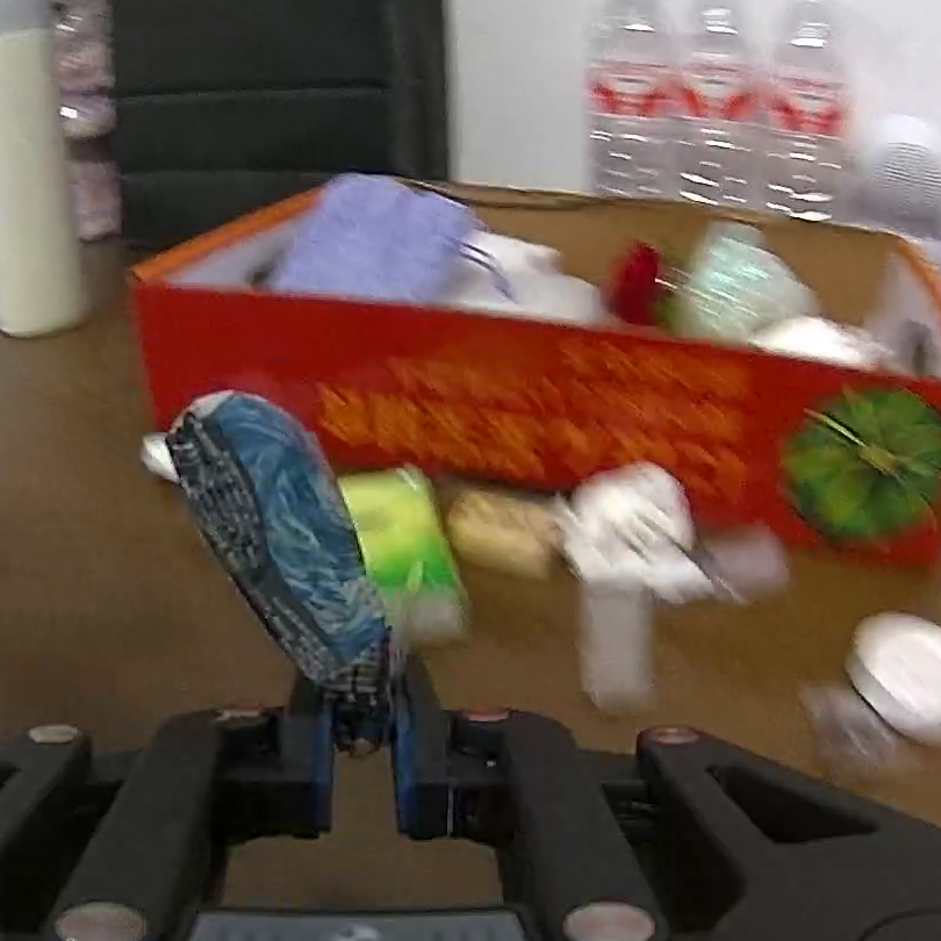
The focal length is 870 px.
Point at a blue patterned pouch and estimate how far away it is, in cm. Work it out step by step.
Position in the image: (284, 533)
Endpoints: (218, 393), (346, 692)
Span in pixels = √((346 - 218)² + (692 - 393)²) = 325 px
Actual span ≈ 4.1 cm
Distance from the camera = focal length × actual span / span in pixels = 870 × 4.1 / 325 = 11.0 cm
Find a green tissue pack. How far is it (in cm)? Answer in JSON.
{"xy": [403, 545], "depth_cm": 25.2}
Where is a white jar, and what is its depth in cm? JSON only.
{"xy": [924, 676], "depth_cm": 19.7}
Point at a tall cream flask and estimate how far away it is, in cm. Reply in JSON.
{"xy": [14, 156], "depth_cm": 45.3}
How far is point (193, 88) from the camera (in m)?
0.60
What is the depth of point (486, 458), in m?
0.30
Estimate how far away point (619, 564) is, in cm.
25.0
